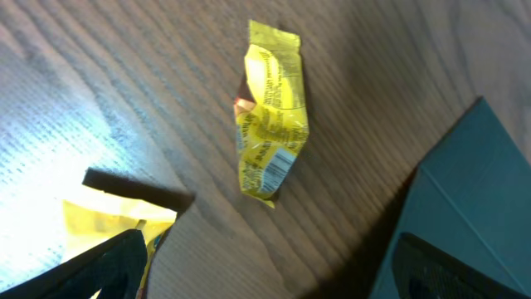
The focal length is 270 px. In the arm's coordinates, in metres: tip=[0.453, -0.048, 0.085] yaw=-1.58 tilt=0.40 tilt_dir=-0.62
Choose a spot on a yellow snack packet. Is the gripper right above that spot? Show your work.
Yellow snack packet: at (270, 105)
Spot straight below the gripper: (233, 180)
Error right in the image ≈ 0.019 m
Error up in the image ≈ 0.051 m
Image right, in the arm's axes = (cos(yaw), sin(yaw)) = (cos(-1.58), sin(-1.58)) = (-0.009, -1.000)
Image up, in the arm's axes = (-sin(yaw), cos(yaw)) = (1.000, -0.009)
Move = error right * image right + error up * image up = 0.019 * (-0.009, -1.000) + 0.051 * (1.000, -0.009) = (0.051, -0.019) m
New position = tip + move = (0.453, -0.048) + (0.051, -0.019) = (0.504, -0.067) m
Distance to move = sqrt(0.051^2 + (-0.019)^2) = 0.054 m
Lined up (within 0.02 m)? 0.054 >= 0.02, so no
